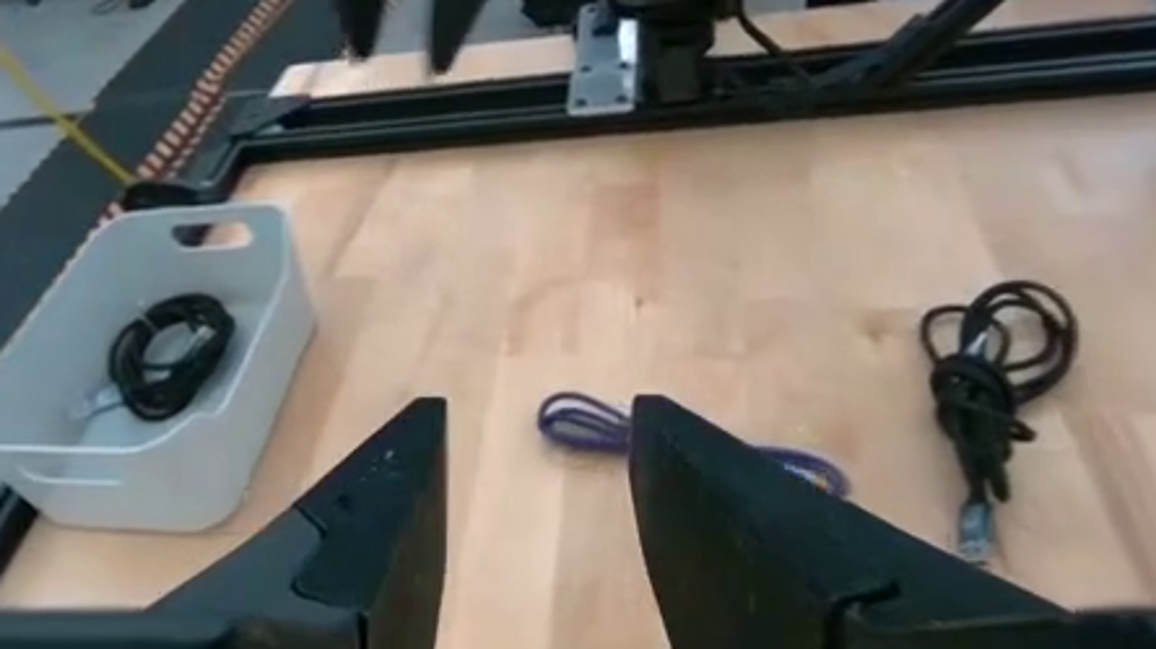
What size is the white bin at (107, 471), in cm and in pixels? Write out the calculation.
Real size: about 21.7 cm
Opposite edges: (53, 518), (281, 211)
Apparent size = sqrt((281 - 53)^2 + (518 - 211)^2) = 382 px
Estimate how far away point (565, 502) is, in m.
0.422
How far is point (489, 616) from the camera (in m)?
0.385
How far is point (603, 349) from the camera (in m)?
0.493
